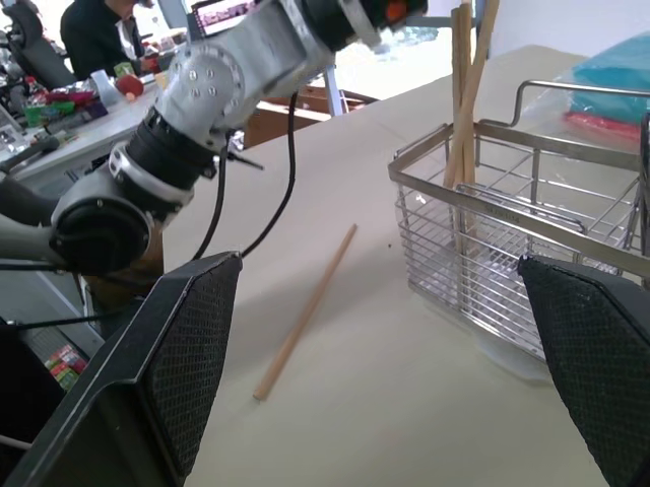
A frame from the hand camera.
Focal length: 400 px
Say the depth of the surface at column 320, row 45. [cm] Format: JSON
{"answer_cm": 26.4}
What's the depth of the surface at column 597, row 348 in this frame, in cm? Format: JSON
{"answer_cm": 7.2}
closer one? the surface at column 135, row 195 / the surface at column 571, row 350
Format: JSON
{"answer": "surface at column 571, row 350"}
camera to the surface at column 465, row 133 distance pls
[cm] Format: JSON
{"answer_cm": 31.1}
Let me know the depth of the surface at column 234, row 52. [cm] Format: JSON
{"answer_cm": 26.7}
